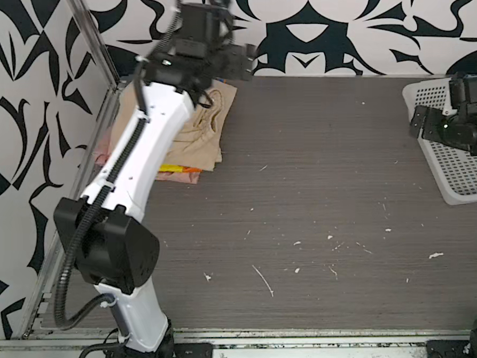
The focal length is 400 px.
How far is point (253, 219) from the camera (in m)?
0.955
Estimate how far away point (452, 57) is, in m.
1.247
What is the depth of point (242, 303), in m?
0.829
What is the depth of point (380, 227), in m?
0.938
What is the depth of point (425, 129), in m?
0.805
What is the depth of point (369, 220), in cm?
94.8
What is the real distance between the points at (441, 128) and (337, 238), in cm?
34.3
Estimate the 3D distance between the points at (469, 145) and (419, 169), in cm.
39.7
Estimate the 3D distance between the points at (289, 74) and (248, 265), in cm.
61.5
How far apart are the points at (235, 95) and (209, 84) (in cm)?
49.2
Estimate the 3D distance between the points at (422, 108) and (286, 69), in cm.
55.0
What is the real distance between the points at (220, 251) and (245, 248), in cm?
5.6
